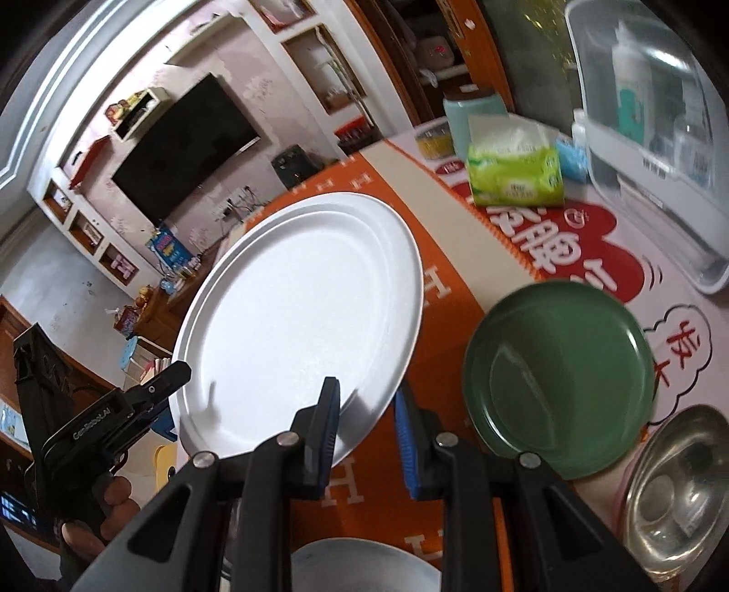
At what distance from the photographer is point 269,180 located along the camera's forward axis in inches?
68.80

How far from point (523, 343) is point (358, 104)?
69.47 inches

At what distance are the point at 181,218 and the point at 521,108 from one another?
2264 mm

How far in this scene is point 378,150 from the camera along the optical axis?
0.612 metres

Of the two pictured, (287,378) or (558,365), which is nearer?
(287,378)

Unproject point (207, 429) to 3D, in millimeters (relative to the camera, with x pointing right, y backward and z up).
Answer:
(-112, -162, -82)

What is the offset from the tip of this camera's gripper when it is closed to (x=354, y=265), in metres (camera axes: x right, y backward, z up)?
(-0.008, -0.027, 0.063)

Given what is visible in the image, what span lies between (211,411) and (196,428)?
0.061ft

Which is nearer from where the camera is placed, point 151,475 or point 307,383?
point 307,383

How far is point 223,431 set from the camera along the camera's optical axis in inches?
6.18

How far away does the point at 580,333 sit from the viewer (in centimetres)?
19.1

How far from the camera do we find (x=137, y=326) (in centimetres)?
171.1

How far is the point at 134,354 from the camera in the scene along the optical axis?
160.9 cm

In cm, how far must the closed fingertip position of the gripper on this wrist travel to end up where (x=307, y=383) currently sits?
3.7

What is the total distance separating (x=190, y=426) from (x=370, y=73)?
1.901 metres

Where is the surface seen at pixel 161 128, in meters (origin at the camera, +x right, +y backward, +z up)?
(-1.379, -1.171, 1.249)

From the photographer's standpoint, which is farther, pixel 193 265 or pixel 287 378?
pixel 193 265

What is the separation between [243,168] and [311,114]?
1.996 ft

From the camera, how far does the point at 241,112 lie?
130.9 centimetres

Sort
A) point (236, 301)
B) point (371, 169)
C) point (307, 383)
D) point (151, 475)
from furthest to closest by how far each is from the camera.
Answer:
1. point (151, 475)
2. point (371, 169)
3. point (236, 301)
4. point (307, 383)

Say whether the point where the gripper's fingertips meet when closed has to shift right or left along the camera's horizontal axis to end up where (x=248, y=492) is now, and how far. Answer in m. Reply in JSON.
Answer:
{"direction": "left", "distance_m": 0.028}

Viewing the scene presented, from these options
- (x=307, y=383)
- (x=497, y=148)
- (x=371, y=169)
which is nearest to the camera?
(x=307, y=383)

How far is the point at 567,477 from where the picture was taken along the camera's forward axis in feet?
0.443

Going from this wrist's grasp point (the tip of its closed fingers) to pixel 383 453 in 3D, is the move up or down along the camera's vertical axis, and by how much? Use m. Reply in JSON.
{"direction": "down", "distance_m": 0.088}

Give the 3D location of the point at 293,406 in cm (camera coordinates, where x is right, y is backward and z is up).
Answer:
(-4.0, -14.3, -5.1)

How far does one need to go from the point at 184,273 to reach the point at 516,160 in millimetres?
2261

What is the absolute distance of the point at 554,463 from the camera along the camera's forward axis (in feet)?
0.488
